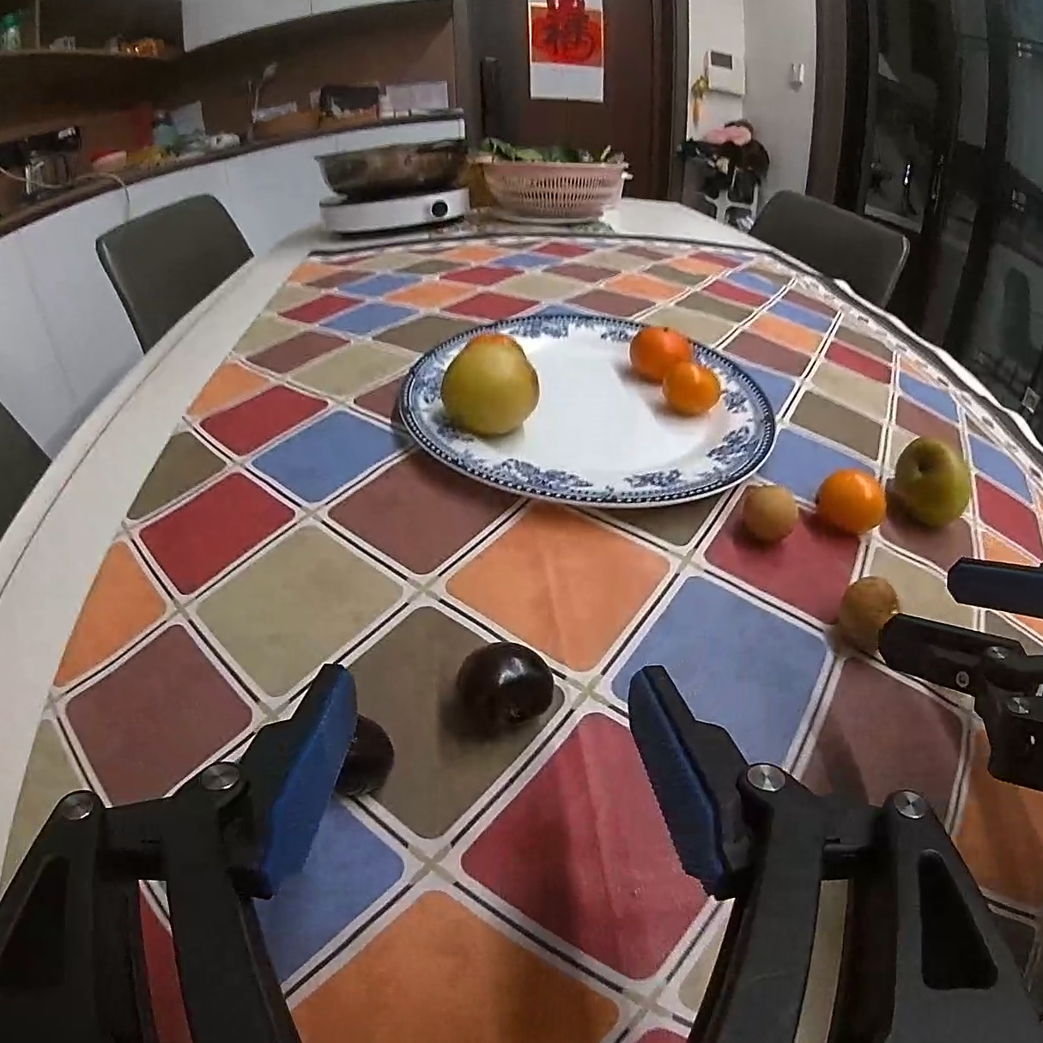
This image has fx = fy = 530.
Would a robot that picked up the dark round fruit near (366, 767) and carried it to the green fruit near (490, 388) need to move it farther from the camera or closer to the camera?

farther

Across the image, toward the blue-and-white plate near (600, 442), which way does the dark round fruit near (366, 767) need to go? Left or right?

right

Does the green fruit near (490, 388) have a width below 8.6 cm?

yes

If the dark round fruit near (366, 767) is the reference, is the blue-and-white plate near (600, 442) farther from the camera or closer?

farther

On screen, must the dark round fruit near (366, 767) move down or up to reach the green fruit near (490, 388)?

up

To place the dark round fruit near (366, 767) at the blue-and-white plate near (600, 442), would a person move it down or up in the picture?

up

